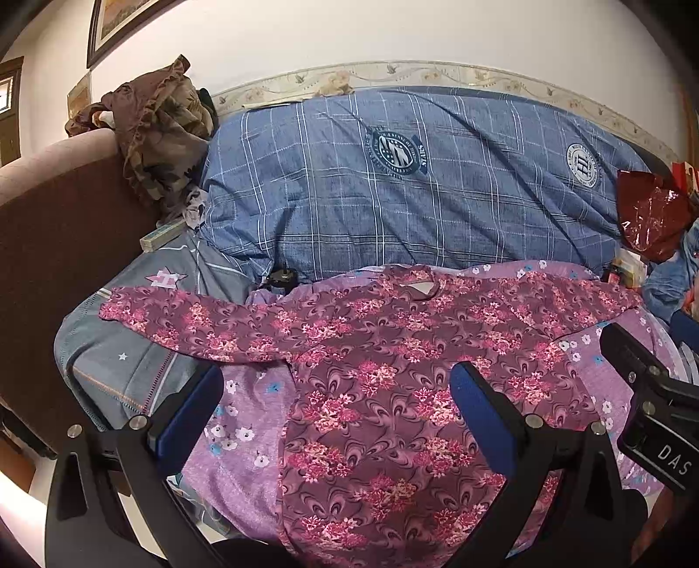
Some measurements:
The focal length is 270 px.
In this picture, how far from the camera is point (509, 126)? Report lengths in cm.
Approximately 47 cm.
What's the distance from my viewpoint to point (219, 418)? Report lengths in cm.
Approximately 31 cm.
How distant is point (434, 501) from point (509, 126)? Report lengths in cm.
Approximately 75 cm.
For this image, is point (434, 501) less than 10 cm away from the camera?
No.
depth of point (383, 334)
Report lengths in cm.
Approximately 42 cm.
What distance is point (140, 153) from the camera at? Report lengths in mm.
Approximately 474 mm.
